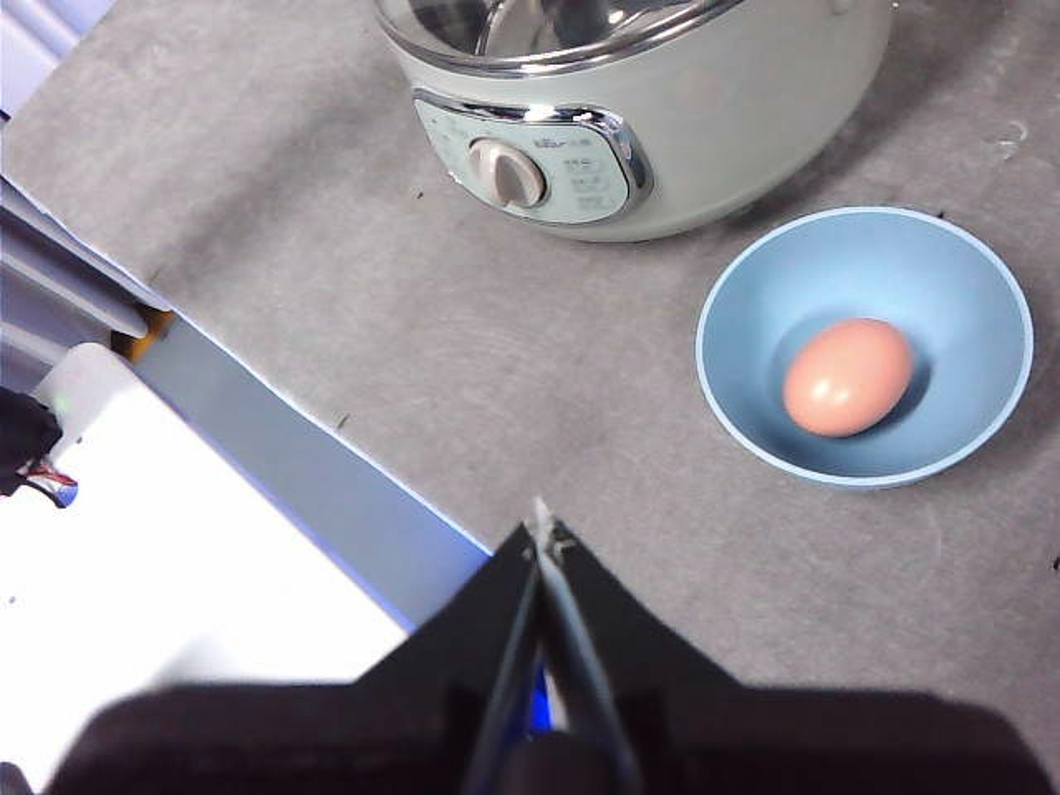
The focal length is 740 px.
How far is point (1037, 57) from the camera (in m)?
0.38
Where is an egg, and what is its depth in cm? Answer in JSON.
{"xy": [847, 375], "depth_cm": 30.6}
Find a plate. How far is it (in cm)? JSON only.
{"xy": [746, 388], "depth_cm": 33.3}
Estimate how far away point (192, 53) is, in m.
0.65
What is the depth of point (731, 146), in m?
0.33
